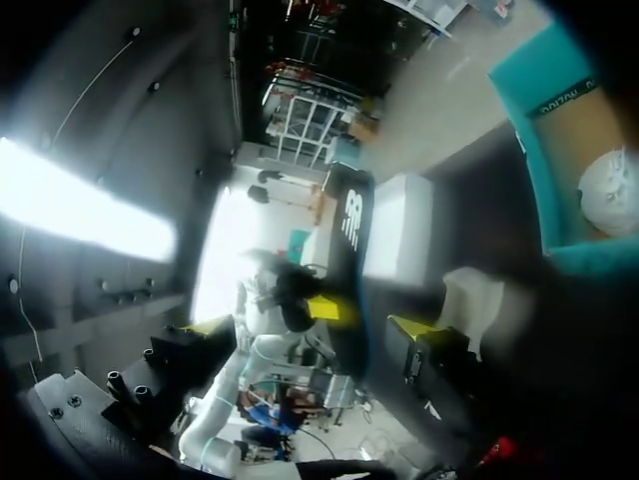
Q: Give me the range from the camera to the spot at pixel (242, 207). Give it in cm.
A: ~460 cm
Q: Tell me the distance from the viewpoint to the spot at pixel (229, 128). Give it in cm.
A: ~405 cm
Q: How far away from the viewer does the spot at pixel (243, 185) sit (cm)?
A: ~469 cm
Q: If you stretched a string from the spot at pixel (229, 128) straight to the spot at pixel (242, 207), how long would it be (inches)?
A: ~75 in
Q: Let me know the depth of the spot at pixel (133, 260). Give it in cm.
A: ~253 cm
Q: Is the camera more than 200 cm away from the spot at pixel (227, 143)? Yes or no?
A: Yes
